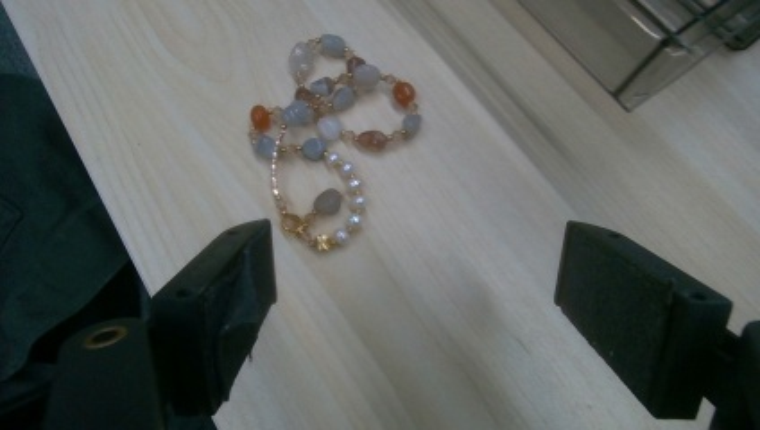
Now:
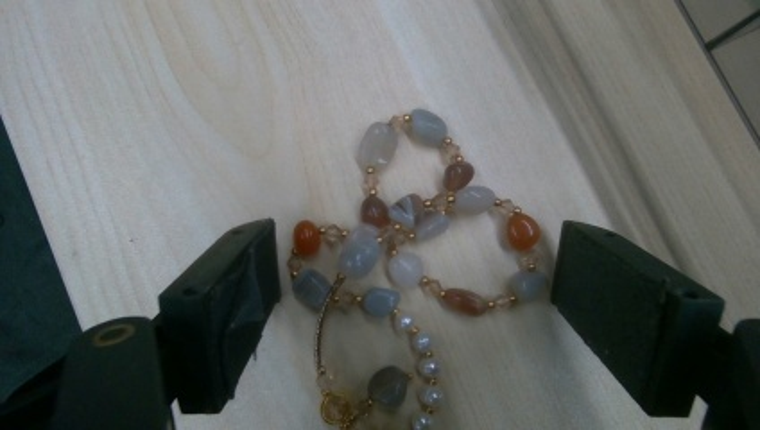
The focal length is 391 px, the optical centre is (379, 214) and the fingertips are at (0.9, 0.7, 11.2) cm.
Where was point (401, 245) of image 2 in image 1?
[324, 113]
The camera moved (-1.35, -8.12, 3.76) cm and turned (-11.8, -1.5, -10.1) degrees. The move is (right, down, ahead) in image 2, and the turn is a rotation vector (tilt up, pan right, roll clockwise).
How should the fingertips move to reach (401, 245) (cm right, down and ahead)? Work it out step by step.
In image 1: (324, 113)
Lens distortion: small
Without the rotation = (324, 113) rotated by (11.8, 1.5, 10.1) degrees = (358, 14)
Disparity in y = 14 - 245 = -231 px
Pixels from centre = 14 - 214 = -200 px
Depth = (focal length · move down - pixels from centre · move ahead) / disparity = (391 · (-8.12) - (-200) · 3.76) / (-231) = (-3174.92 - (-752)) / (-231) = -2422.92 / (-231) = 10.5 cm
Right of the camera = (x - centre x) · depth / focal length = (401 - 379) · 10.5 / 391 = 0.6 cm
Down from the camera = (y - centre y) · depth / focal length = (245 - 214) · 10.5 / 391 = 0.8 cm
From the fingertips = (right, down, depth) - fingertips = (0.6, 0.8, 10.5) - (0.9, 0.7, 11.2) = (-0.3, 0.1, -0.7) cm
Is that point where the fingertips would close? yes
